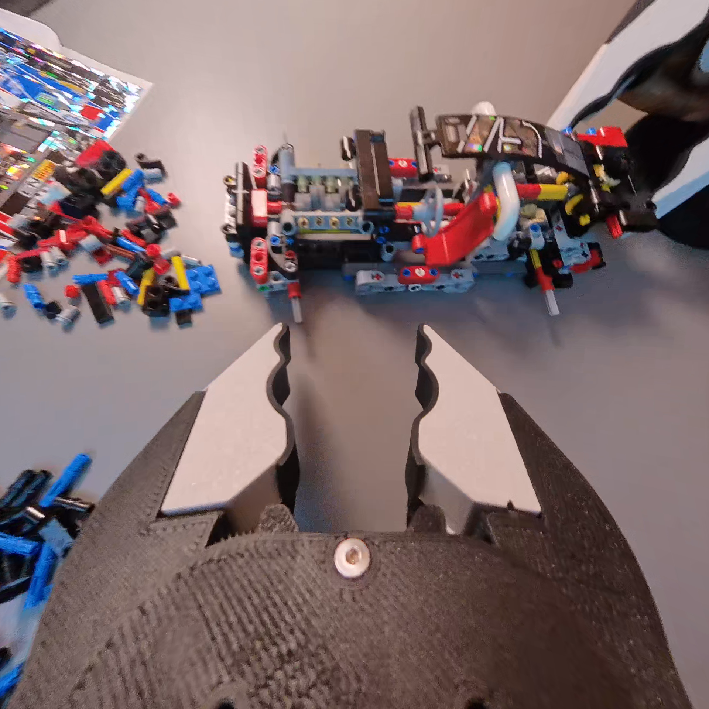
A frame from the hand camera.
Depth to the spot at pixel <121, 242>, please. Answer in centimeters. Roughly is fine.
17
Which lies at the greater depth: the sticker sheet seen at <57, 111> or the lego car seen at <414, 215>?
sticker sheet
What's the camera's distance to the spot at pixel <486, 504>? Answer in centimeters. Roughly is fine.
6
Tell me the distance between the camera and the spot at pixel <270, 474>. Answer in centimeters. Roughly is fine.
7
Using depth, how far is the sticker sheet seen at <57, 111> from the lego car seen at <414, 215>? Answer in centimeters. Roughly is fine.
25
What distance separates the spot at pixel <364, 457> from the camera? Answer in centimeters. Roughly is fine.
16
